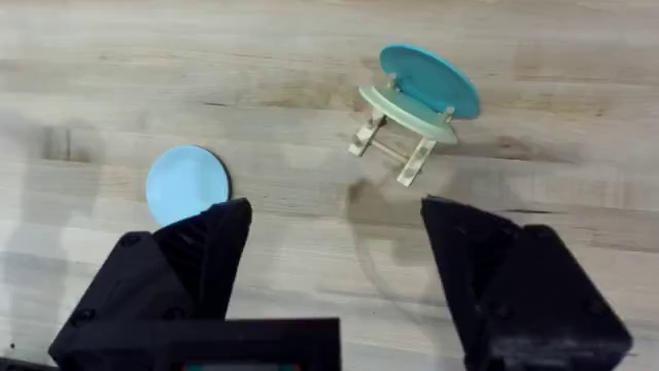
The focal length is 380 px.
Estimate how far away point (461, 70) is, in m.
0.443
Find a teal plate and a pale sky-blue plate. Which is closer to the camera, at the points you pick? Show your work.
Teal plate: at (430, 81), depth: about 37.0 cm
Pale sky-blue plate: at (188, 183), depth: about 49.2 cm
Comparison: 37.0 < 49.2
Closer: teal plate
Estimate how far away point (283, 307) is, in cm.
47.6
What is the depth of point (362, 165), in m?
0.461
